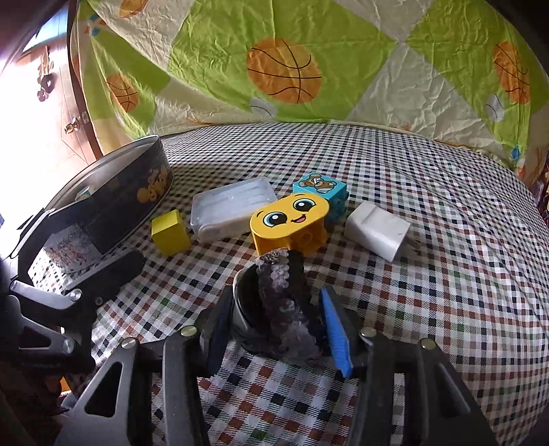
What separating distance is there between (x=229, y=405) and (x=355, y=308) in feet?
0.32

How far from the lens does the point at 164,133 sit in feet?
1.68

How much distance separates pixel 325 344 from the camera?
0.10 metres

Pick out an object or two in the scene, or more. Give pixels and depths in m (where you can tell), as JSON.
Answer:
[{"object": "checked tablecloth", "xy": [428, 274], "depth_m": 0.133}, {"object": "wooden door", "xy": [58, 114]}, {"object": "round sequined compact", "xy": [284, 308], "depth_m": 0.103}]

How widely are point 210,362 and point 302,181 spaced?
0.16 meters

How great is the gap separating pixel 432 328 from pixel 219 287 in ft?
0.51

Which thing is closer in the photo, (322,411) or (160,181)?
(322,411)

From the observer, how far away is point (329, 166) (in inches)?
10.41

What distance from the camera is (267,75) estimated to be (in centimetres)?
34.7

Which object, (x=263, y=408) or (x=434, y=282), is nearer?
(x=263, y=408)

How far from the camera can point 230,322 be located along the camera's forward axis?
9.8 cm

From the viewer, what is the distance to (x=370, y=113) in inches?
13.91

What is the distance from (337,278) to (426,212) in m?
0.14

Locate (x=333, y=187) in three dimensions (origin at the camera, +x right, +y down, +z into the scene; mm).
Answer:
(47, -41, 172)

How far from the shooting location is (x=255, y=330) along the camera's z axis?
9.6 centimetres

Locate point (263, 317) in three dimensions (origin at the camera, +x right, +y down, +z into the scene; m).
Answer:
(-0.007, 0.041, 0.102)

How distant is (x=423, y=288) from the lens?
0.412 feet

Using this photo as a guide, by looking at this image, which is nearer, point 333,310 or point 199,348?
point 199,348
